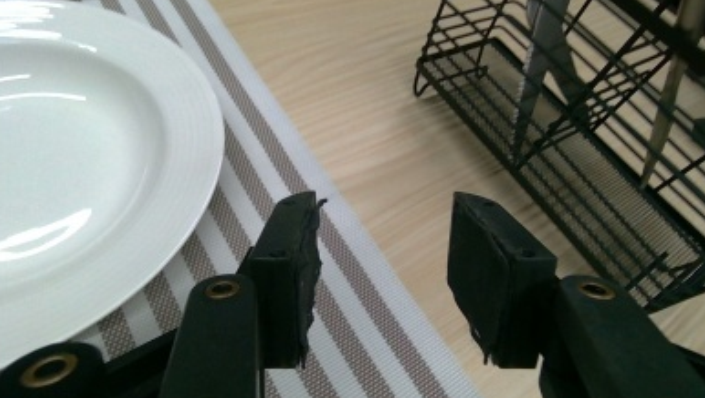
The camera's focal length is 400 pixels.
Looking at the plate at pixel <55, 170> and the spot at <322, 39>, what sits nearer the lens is the plate at pixel <55, 170>.
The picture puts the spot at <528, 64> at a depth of 8.6 in.
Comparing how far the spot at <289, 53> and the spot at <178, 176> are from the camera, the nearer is the spot at <178, 176>.
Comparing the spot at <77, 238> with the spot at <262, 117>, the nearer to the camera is the spot at <77, 238>.
